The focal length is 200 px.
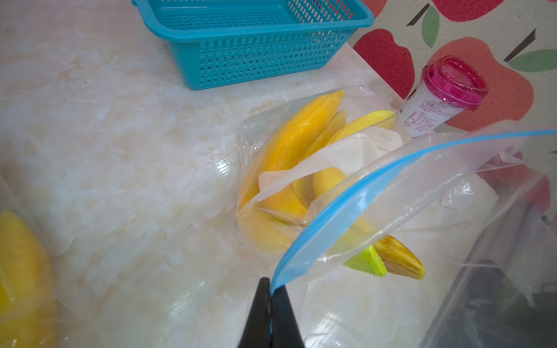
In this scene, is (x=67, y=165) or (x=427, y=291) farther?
(x=427, y=291)

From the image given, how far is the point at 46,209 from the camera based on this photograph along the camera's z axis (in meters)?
0.196

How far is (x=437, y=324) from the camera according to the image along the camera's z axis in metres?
0.262

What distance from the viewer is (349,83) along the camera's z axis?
0.426 metres

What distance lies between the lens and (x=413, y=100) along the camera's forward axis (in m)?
0.352

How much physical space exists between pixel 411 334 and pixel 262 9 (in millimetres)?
598

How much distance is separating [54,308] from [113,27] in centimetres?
37.7

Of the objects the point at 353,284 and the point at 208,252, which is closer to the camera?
the point at 208,252

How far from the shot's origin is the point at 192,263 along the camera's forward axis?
0.698 ft

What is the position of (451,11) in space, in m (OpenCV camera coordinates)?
(0.324, -0.287, 0.388)

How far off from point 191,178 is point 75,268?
0.435ft

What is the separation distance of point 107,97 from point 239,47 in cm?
19.2

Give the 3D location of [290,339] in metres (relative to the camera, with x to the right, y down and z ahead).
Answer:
(0.003, 0.047, 0.062)

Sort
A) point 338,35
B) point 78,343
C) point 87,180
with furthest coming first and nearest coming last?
point 338,35
point 87,180
point 78,343

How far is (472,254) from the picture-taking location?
12.76 inches

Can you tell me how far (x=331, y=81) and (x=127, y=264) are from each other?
1.406ft

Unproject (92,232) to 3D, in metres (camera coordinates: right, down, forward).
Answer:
(-0.191, 0.056, 0.199)

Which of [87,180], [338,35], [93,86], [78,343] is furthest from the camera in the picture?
[338,35]

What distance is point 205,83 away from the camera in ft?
0.983

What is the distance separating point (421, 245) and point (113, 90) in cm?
48.7

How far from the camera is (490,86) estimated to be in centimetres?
39.1

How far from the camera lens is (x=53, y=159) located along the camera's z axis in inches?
8.53
